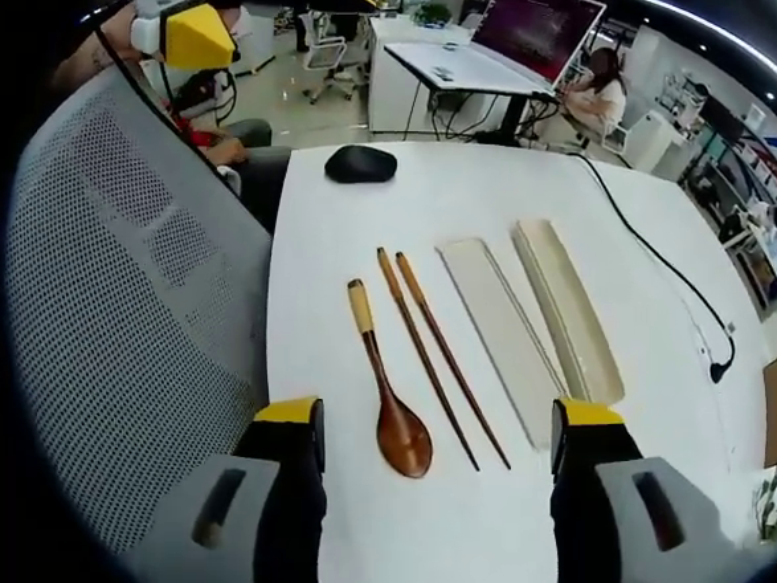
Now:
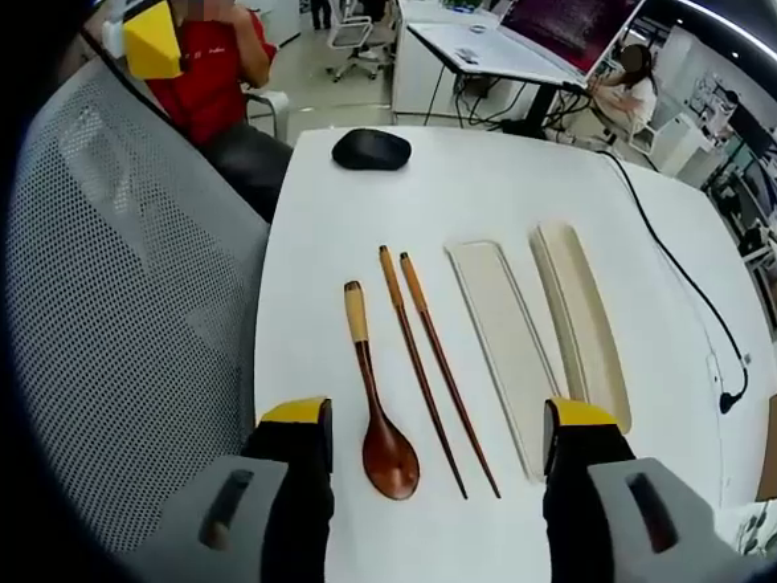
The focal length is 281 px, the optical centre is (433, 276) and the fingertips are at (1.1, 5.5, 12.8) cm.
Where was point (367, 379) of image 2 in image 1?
[375, 365]
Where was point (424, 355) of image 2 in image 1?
[426, 341]
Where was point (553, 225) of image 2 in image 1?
[532, 221]
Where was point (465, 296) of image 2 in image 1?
[458, 287]
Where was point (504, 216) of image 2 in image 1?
[486, 217]
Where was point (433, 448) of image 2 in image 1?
[443, 426]
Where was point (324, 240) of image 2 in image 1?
[325, 246]
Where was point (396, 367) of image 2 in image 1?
[402, 353]
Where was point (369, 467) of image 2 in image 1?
[385, 448]
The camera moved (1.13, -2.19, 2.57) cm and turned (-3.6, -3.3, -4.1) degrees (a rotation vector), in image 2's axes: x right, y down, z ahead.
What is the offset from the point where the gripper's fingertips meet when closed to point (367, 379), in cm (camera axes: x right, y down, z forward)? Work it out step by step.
In image 1: (375, 365)
Lens distortion: small
Without the rotation = (375, 365) rotated by (3.6, 3.3, 4.1) degrees = (387, 341)
Disparity in y = 341 - 379 = -38 px
Pixels from centre = 341 - 276 = 65 px
Depth = (focal length * move down - pixels from centre * move ahead) / disparity = (281 * (-2.19) - 65 * 2.57) / (-38) = (-615.39 - 167.05) / (-38) = -782.44 / (-38) = 20.6 cm
Right of the camera ≈ -5.2 cm
Down from the camera ≈ 8.1 cm
From the fingertips = (right, down, depth) - fingertips = (-5.2, 8.1, 20.6) - (1.1, 5.5, 12.8) = (-6.3, 2.6, 7.8) cm
Is that point where the fingertips would close? no
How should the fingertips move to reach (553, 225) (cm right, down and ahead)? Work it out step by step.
In image 1: (532, 221)
Lens distortion: small
Without the rotation = (532, 221) rotated by (3.6, 3.3, 4.1) degrees = (557, 209)
Disparity in y = 209 - 225 = -16 px
Pixels from centre = 209 - 276 = -67 px
Depth = (focal length * move down - pixels from centre * move ahead) / disparity = (281 * (-2.19) - (-67) * 2.57) / (-16) = (-615.39 - (-172.19)) / (-16) = -443.2 / (-16) = 27.7 cm
Right of the camera ≈ 12.8 cm
Down from the camera ≈ -5.4 cm
From the fingertips = (right, down, depth) - fingertips = (12.8, -5.4, 27.7) - (1.1, 5.5, 12.8) = (11.7, -10.9, 14.9) cm
Is that point where the fingertips would close? no
